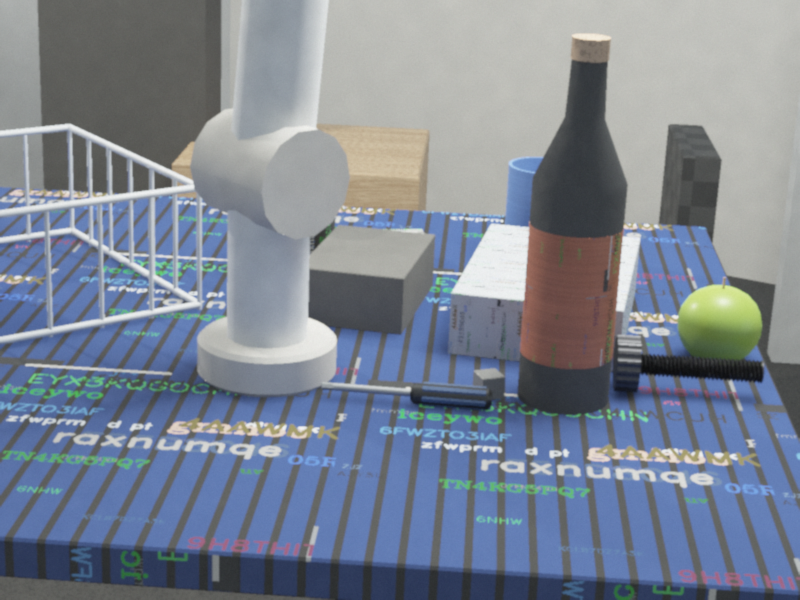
the box seen at [370, 278] vs the spot at pixel [776, 335], which is further away
[a] the box seen at [370, 278] [b] the spot at pixel [776, 335]
[b] the spot at pixel [776, 335]

Could you estimate how far the block seen at [490, 381] is from the camera?
[a] 4.56 metres [b] 1.27 metres [c] 2.41 metres
[b] 1.27 metres

Tell me the distance between the camera and the spot at pixel [589, 200].
[a] 0.73 metres [b] 1.20 metres
[b] 1.20 metres

How far from the camera would you say the bolt seen at [679, 367] is?
[a] 1.30 metres [b] 0.70 metres [c] 0.38 metres
[a] 1.30 metres

